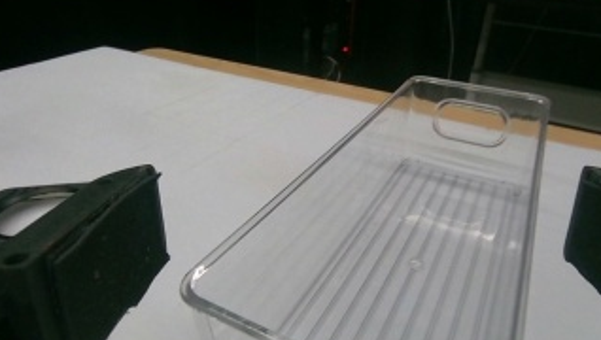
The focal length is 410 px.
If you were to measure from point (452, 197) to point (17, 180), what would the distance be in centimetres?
33.1

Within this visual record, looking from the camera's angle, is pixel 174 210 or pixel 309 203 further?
pixel 174 210

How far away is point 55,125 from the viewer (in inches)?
16.37

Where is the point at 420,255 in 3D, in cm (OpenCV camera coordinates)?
(7.4, 5.3, 24.7)

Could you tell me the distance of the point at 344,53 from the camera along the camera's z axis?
2.198 m

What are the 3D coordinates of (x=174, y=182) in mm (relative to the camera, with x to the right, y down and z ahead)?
(-96, 9, 324)

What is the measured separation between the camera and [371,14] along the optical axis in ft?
6.258

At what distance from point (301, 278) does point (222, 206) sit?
0.103 m

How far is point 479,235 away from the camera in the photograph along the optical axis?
26.3 cm

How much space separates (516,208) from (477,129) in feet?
0.215

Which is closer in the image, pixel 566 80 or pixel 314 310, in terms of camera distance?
pixel 314 310

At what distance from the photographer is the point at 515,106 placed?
0.280 meters

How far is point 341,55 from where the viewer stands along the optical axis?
219.3 cm

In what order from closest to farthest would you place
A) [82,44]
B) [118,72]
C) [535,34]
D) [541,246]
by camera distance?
[541,246] → [118,72] → [82,44] → [535,34]

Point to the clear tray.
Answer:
(403,254)

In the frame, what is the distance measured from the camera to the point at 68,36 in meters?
1.240

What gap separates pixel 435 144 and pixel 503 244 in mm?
102

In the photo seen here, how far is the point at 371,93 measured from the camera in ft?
1.764
